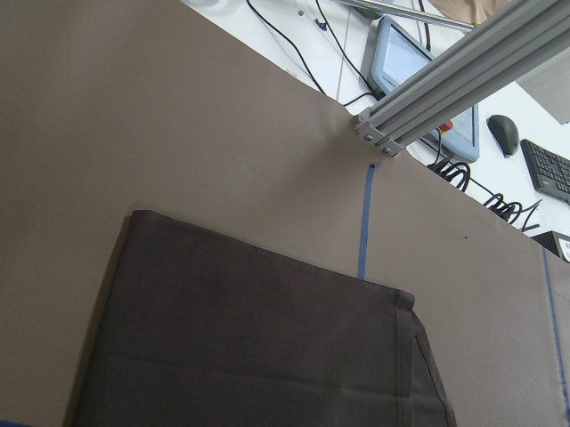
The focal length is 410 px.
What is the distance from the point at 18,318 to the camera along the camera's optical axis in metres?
0.257

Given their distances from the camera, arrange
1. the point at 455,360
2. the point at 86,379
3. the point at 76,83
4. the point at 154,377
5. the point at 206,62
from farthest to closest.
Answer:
1. the point at 455,360
2. the point at 206,62
3. the point at 76,83
4. the point at 154,377
5. the point at 86,379

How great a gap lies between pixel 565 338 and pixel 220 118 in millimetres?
626

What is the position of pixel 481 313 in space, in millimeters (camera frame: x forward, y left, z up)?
(540, -256, -128)

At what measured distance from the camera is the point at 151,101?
36.9cm

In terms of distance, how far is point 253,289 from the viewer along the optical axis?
360mm

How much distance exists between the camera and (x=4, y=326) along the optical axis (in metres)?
0.252

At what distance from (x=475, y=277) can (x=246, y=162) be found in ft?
1.183

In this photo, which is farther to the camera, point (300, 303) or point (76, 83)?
point (300, 303)

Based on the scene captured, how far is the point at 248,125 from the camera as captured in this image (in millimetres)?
425

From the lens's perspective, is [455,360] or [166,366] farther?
[455,360]

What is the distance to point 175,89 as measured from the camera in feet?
1.275

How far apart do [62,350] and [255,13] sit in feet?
1.915

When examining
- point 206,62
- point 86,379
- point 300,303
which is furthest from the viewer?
point 206,62

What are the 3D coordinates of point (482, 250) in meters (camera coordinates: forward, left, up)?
(0.597, -0.284, -0.050)

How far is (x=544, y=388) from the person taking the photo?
56.3cm

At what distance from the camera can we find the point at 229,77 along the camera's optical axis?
43.3 centimetres

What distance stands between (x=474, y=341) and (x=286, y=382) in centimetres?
28.6

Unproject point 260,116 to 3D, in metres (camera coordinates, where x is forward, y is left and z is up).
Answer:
(0.439, 0.026, 0.106)

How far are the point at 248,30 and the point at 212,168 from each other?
0.359 meters

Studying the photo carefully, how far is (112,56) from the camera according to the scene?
0.362 metres

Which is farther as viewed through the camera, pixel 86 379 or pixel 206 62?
pixel 206 62

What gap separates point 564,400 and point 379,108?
0.489 m
